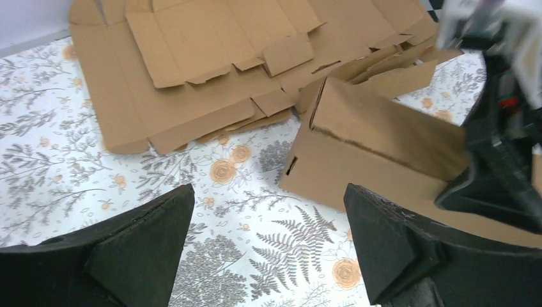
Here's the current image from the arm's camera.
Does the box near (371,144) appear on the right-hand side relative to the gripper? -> yes
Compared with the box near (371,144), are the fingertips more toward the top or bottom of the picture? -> bottom
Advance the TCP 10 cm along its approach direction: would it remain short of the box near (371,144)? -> no
